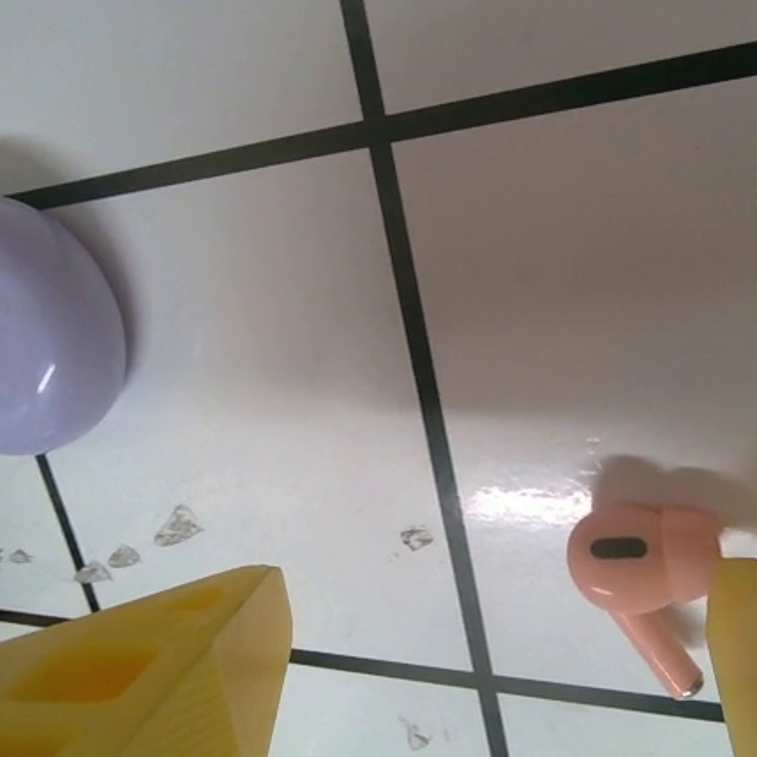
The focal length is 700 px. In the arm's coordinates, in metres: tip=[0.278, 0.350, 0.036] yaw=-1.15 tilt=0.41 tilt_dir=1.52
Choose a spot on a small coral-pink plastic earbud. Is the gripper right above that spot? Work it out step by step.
Small coral-pink plastic earbud: pixel (641, 567)
Spot straight below the gripper: (547, 513)
Offset right in the image ~ 0.016 m
Offset up in the image ~ -0.004 m
Image right, in the arm's axes = (cos(yaw), sin(yaw)) = (cos(-1.15), sin(-1.15)) = (0.408, -0.913)
Image up, in the arm's axes = (-sin(yaw), cos(yaw)) = (0.913, 0.408)
Move = offset right * image right + offset up * image up = 0.016 * (0.408, -0.913) + (-0.004) * (0.913, 0.408) = (0.003, -0.016) m
Goal = tip + move = (0.278, 0.350) + (0.003, -0.016) = (0.281, 0.334) m
Length of the move = sqrt(0.003**2 + (-0.016)**2) = 0.016 m
Lined up (within 0.02 m)? 0.016 < 0.02, so yes
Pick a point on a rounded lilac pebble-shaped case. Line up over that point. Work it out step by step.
Rounded lilac pebble-shaped case: pixel (6, 325)
Spot straight below the gripper: (547, 513)
Offset right in the image ~ -0.094 m
Offset up in the image ~ 0.030 m
Image right, in the arm's axes = (cos(yaw), sin(yaw)) = (cos(-1.15), sin(-1.15)) = (0.408, -0.913)
Image up, in the arm's axes = (-sin(yaw), cos(yaw)) = (0.913, 0.408)
Move = offset right * image right + offset up * image up = -0.094 * (0.408, -0.913) + 0.030 * (0.913, 0.408) = (-0.011, 0.098) m
Goal = tip + move = (0.278, 0.350) + (-0.011, 0.098) = (0.267, 0.448) m
Length of the move = sqrt((-0.011)**2 + 0.098**2) = 0.099 m
Lined up already (within 0.02 m)? 0.099 >= 0.02, so no
